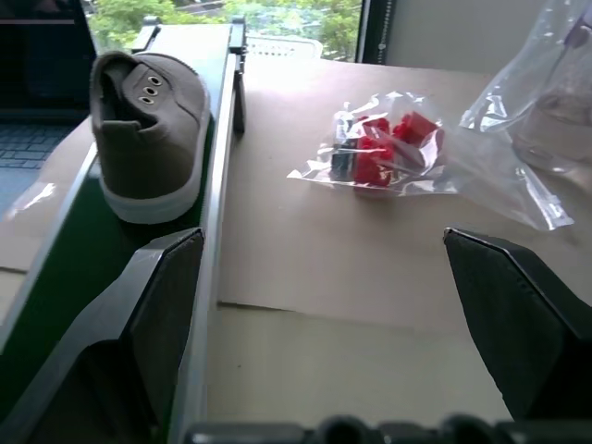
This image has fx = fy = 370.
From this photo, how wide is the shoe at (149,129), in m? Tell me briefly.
From the image, the width of the shoe at (149,129) is estimated at 0.061 m.

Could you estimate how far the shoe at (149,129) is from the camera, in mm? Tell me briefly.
The camera is separated from the shoe at (149,129) by 182 mm.

